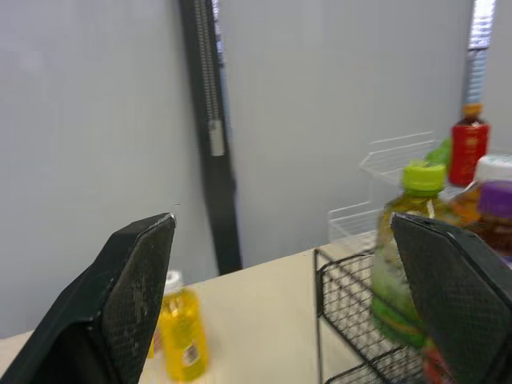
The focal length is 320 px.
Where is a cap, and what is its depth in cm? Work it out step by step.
Pixel: (494, 202)
Edges: (494, 181), (494, 215)
Apparent size = 215 - 181 = 34 px
Real size ~ 2.2 cm
Distance from the camera = focal length * real size / apparent size = 320 * 2.2 / 34 = 20.7 cm
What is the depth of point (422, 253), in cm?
8.5
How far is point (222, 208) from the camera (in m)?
0.735
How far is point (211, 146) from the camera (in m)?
0.678
